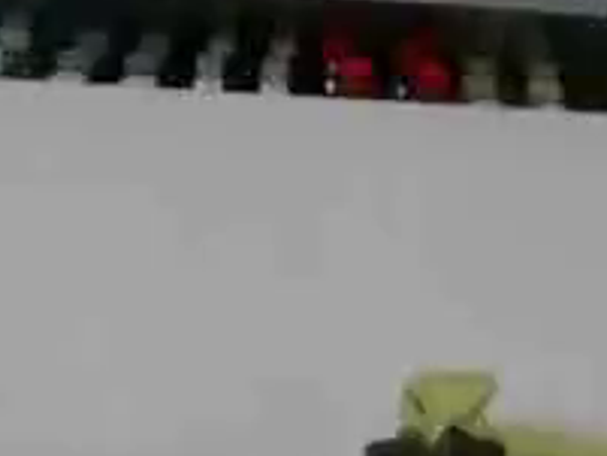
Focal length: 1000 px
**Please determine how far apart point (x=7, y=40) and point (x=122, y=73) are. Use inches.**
Straight line: 4.9 in.

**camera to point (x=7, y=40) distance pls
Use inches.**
Somewhere near 42.5 in.

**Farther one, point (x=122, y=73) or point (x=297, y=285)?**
Point (x=122, y=73), by depth.

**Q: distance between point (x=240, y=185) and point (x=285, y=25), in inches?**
About 31.5 in, straight-line.

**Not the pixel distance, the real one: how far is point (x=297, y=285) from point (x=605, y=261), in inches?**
They're about 4.5 in apart.

